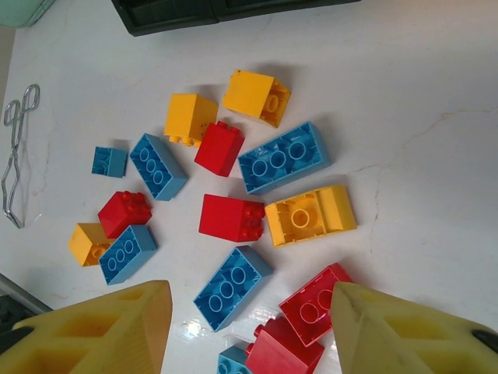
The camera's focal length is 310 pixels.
**Question:** Suppose the camera were aimed squarely at the yellow-orange lego seen at (191, 112). Which way, right or left, should it pan to center the yellow lego seen at (320, 212)?
**Answer:** right

**Question:** In the camera's view, should the gripper head right or left to get from the yellow lego seen at (320, 212) to the yellow-orange lego seen at (191, 112)?
**Answer:** left

**Question:** Which of the yellow-orange lego seen at (191, 112) or the yellow lego seen at (320, 212) sits with a smaller gap to the image's lower border?
**Answer:** the yellow lego

